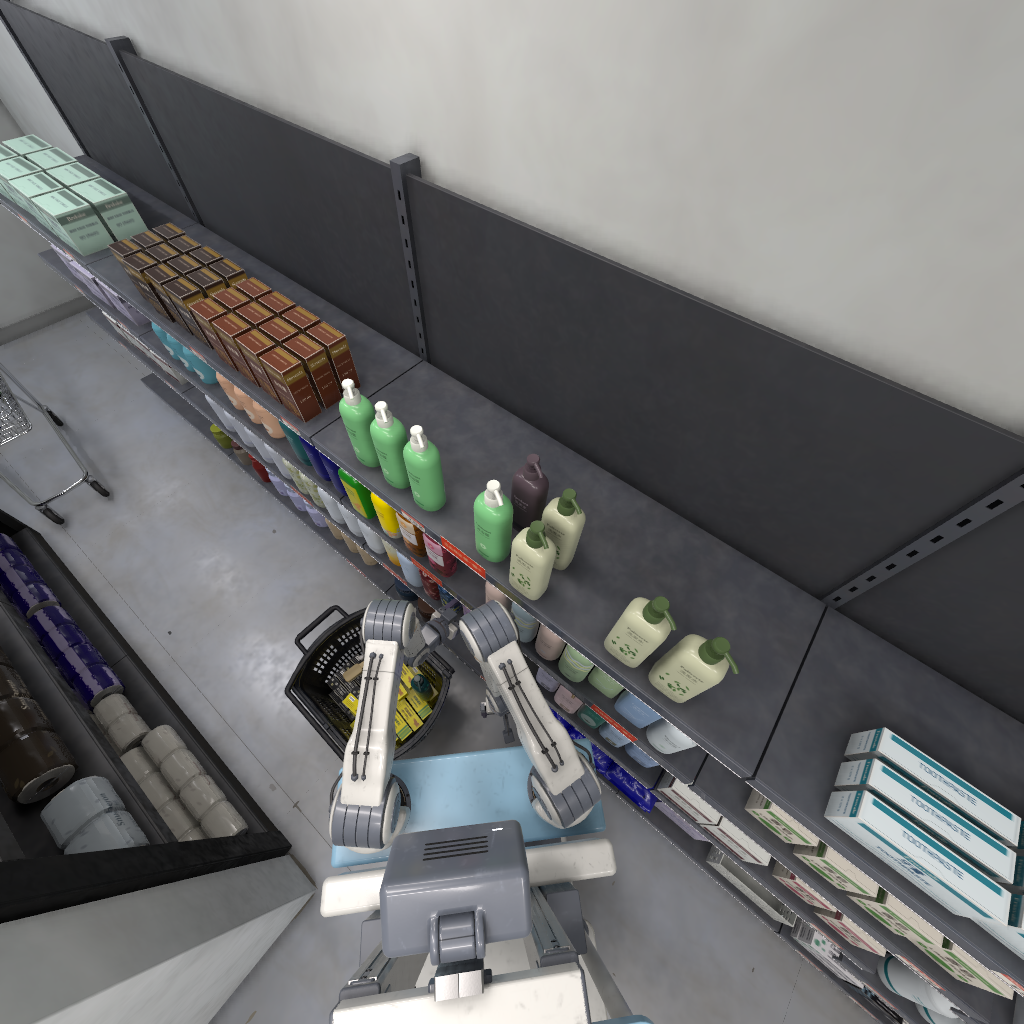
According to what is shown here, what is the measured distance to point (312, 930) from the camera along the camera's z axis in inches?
58.30

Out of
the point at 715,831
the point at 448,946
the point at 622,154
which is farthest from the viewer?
the point at 715,831

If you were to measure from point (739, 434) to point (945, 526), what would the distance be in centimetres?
33.3

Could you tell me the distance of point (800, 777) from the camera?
2.563ft

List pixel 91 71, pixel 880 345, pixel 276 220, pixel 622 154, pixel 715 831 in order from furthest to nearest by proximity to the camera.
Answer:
pixel 91 71 → pixel 276 220 → pixel 715 831 → pixel 622 154 → pixel 880 345

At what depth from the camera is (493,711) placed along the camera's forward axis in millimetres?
1099

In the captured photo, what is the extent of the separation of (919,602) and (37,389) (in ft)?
13.874

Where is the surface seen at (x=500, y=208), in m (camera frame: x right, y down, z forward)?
(-0.023, -0.615, 0.914)

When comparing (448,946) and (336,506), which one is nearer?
(448,946)

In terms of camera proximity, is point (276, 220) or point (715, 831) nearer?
point (715, 831)

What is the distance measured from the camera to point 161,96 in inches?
52.85

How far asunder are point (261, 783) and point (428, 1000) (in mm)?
1641

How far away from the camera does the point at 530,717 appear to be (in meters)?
0.804

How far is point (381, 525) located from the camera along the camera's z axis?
130.0 cm

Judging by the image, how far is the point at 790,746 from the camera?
80.7cm

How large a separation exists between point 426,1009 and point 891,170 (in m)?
1.027

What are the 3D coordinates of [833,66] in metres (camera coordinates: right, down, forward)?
(0.368, -0.510, 0.516)

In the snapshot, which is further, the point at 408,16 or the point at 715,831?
the point at 715,831

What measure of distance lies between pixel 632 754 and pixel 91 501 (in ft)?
9.297

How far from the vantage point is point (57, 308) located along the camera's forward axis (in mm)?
3075

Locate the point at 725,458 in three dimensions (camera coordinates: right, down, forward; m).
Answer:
(0.426, -0.107, 0.900)

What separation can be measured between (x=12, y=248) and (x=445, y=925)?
4.308 m

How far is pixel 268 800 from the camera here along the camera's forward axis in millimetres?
1669
